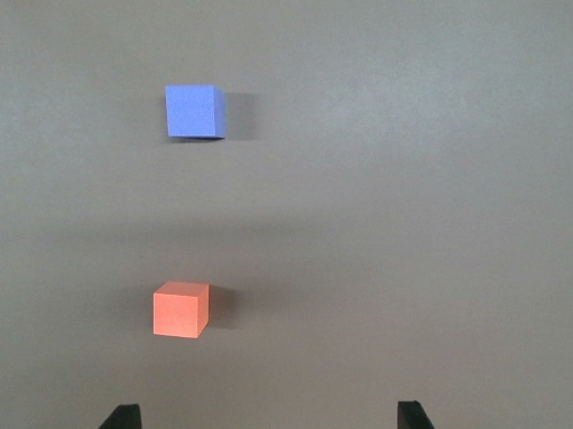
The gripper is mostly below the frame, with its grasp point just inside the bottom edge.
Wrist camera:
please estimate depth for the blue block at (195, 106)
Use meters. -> Close to 0.522 m.
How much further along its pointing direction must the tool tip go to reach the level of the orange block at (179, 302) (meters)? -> Roughly 0.418 m.
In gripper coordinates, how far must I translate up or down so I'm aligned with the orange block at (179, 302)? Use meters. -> It's 0.058 m down.
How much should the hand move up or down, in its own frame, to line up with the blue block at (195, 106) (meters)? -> It's 0.191 m up in the gripper's frame.
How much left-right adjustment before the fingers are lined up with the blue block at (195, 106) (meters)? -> About 0.110 m to the left.
